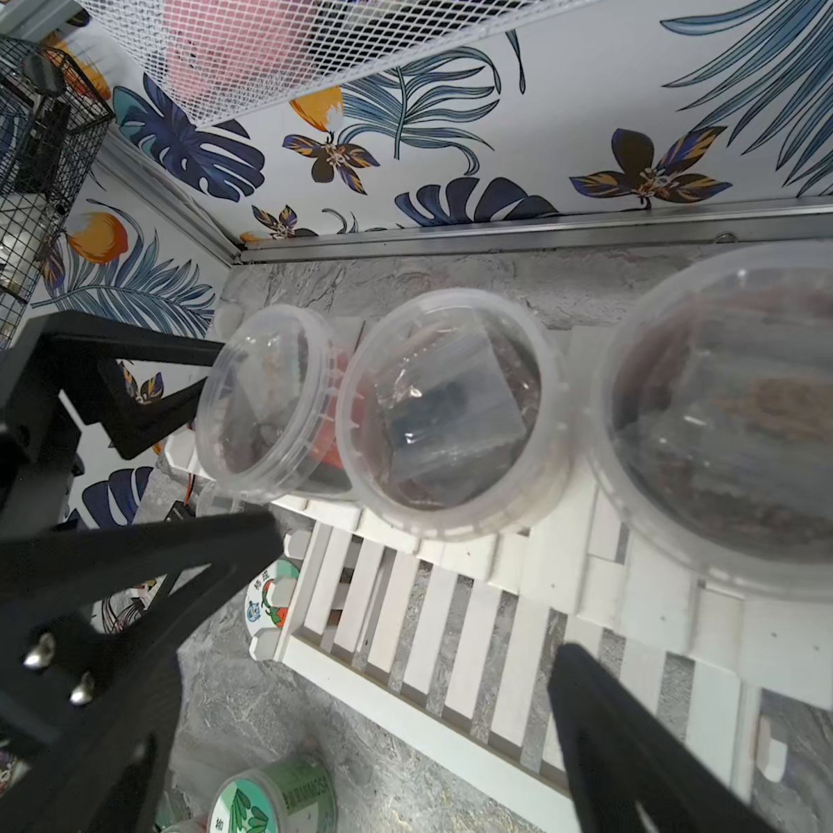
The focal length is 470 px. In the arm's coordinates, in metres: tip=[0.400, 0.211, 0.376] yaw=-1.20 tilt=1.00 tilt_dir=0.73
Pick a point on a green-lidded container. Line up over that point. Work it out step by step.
Green-lidded container: pixel (282, 796)
Where the gripper would land: (584, 655)
Gap right in the picture ~ -0.252 m
Gap up in the picture ~ -0.105 m
Picture right, in the arm's axes = (cos(yaw), sin(yaw)) = (cos(-1.20), sin(-1.20)) = (0.362, -0.932)
Picture up, in the arm's axes = (-sin(yaw), cos(yaw)) = (0.932, 0.362)
Move = gap right * picture right + gap up * picture up = -0.252 * (0.362, -0.932) + (-0.105) * (0.932, 0.362) = (-0.189, 0.197) m
Goal = tip + move = (0.400, 0.211) + (-0.189, 0.197) = (0.211, 0.408) m
Distance to move = sqrt((-0.189)**2 + 0.197**2) = 0.273 m
Lined up to begin with (within 0.02 m)? 0.273 >= 0.02, so no
